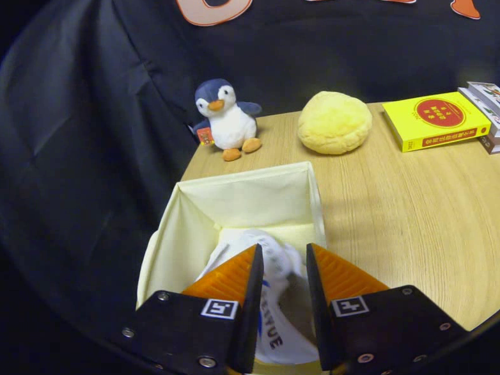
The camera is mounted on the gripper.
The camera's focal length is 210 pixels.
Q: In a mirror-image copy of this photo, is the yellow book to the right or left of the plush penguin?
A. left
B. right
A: A
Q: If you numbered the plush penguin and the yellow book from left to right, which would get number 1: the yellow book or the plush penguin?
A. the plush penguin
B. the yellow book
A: A
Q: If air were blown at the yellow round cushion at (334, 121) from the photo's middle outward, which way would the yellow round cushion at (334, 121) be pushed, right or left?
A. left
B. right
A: B
